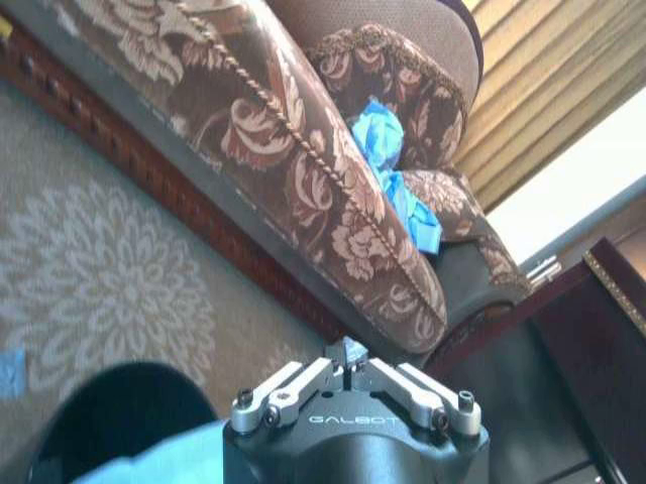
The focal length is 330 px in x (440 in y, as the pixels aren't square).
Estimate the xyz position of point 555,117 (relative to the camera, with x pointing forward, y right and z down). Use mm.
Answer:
(2788, 1949, -820)

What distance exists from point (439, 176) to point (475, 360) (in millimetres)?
923

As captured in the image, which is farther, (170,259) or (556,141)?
(556,141)

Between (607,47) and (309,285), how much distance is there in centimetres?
297.0

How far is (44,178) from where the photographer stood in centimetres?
66.9

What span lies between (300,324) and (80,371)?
0.745 metres

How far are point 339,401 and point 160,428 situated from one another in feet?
1.436

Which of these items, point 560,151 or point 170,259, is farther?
point 560,151

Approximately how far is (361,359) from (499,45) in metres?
2.746

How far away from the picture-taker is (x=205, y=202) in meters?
0.819

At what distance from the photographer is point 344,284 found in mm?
921

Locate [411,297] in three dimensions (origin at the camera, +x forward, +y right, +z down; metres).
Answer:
(1.048, 0.267, 0.126)

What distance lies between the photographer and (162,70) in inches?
22.48

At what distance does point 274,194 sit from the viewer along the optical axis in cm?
73.9

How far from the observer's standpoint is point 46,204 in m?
0.652

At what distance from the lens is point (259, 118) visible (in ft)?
2.159

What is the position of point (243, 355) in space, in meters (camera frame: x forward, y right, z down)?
(0.926, -0.237, 0.234)

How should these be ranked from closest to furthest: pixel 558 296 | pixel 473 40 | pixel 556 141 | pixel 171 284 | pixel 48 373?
pixel 48 373
pixel 558 296
pixel 171 284
pixel 473 40
pixel 556 141

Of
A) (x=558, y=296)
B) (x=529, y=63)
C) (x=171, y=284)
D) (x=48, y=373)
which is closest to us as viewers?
(x=48, y=373)

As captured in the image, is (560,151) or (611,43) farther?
(560,151)

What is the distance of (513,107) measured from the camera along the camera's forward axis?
2.663m

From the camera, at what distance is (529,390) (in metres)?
0.596

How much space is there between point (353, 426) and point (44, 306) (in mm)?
679
